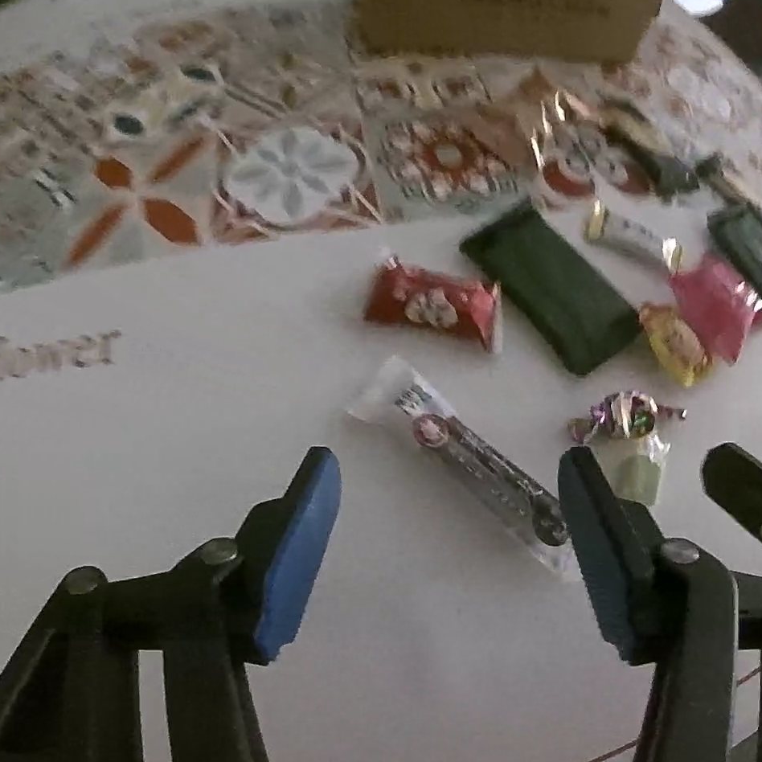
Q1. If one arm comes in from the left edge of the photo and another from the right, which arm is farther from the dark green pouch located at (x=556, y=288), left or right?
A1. left

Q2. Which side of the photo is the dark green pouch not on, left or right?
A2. left

